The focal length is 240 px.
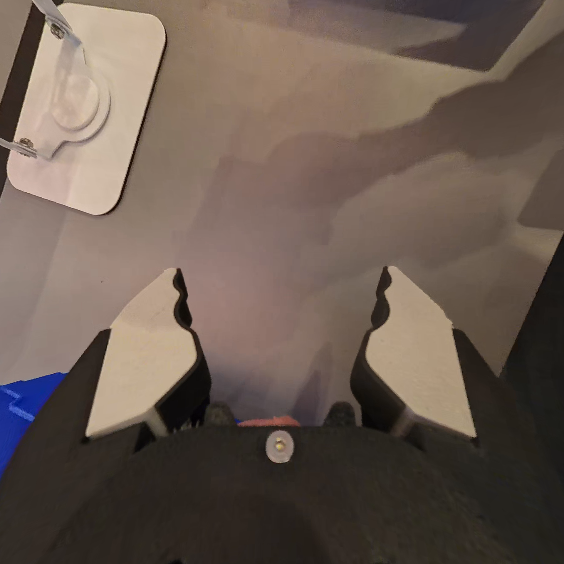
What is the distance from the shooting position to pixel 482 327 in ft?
0.653

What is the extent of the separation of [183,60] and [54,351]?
1.177 feet

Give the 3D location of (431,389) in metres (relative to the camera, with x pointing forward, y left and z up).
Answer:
(0.064, -0.040, -0.029)

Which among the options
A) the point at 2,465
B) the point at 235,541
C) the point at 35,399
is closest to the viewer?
the point at 235,541

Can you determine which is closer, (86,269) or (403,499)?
(403,499)

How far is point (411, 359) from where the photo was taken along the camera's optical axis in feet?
0.234

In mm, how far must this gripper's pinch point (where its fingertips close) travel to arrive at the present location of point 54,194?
313

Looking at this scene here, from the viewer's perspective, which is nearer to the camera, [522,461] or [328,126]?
[522,461]

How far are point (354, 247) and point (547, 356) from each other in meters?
0.176

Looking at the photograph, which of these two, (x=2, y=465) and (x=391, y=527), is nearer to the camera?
(x=391, y=527)

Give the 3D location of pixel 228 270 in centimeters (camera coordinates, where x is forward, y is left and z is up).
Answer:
(24.2, 5.4, 1.1)

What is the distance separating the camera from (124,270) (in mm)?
264

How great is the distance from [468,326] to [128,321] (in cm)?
24.4

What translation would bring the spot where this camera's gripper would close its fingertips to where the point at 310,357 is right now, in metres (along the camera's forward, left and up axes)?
(0.083, -0.027, -0.083)

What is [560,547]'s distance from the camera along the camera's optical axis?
40mm

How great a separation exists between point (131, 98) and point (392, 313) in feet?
1.130

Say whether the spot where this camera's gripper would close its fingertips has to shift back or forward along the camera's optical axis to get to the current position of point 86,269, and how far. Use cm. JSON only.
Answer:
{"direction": "forward", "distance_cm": 13.0}

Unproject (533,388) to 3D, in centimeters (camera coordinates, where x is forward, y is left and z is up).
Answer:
(19.6, -20.9, -8.9)

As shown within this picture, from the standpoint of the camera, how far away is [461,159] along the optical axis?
0.669ft

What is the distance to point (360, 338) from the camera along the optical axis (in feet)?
0.712

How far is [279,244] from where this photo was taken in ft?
0.763

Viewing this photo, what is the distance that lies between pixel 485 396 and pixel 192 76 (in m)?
0.346

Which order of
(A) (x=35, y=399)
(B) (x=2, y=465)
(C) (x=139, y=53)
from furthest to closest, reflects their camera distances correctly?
(C) (x=139, y=53)
(B) (x=2, y=465)
(A) (x=35, y=399)

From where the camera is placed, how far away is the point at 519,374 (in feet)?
0.663

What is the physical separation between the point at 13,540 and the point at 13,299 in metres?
0.380

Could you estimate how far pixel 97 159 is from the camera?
268mm

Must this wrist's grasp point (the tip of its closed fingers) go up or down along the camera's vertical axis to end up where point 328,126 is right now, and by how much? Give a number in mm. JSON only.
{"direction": "up", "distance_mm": 138}
